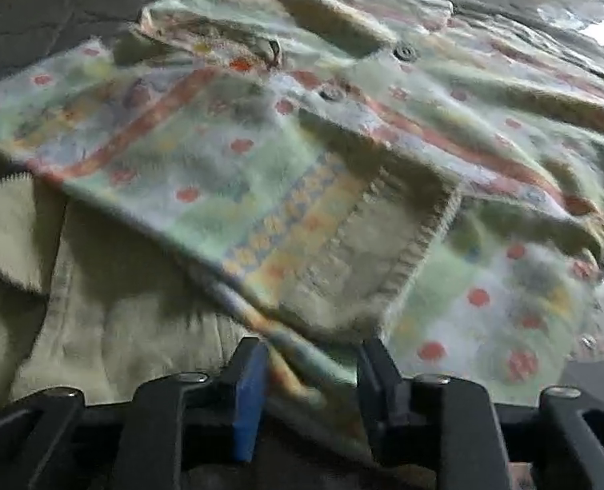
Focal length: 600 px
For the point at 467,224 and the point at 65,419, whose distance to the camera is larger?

The more distant is the point at 467,224.

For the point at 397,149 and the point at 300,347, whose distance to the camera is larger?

The more distant is the point at 397,149.

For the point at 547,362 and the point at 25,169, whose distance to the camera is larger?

The more distant is the point at 25,169.

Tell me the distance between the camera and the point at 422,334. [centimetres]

Approximately 19 centimetres.

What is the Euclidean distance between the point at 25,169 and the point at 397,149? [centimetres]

approx 16 centimetres

